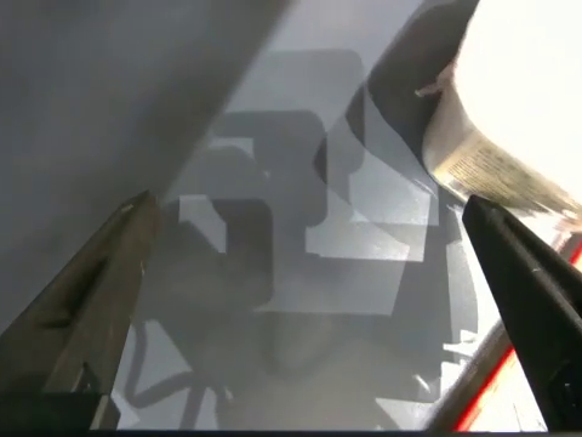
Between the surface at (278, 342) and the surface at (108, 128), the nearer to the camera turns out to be the surface at (278, 342).
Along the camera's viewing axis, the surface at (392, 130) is 151 millimetres out.
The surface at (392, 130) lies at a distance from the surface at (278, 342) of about 92 millimetres.
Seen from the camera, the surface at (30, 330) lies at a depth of 73 millimetres.
